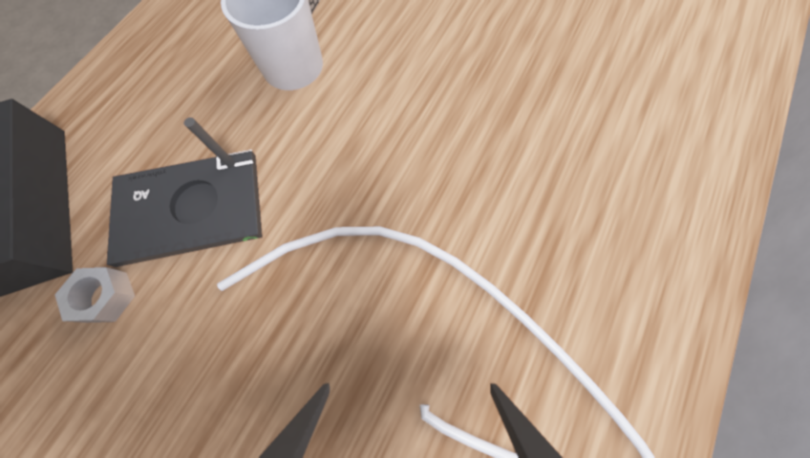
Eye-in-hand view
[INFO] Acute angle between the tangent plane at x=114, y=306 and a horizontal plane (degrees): 90 degrees
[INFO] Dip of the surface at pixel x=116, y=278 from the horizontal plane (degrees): 90 degrees
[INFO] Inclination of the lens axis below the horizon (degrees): 71 degrees
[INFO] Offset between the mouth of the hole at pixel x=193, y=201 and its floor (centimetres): 0.6 cm
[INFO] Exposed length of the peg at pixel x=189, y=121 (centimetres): 5.0 cm
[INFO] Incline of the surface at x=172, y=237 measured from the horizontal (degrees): 0 degrees
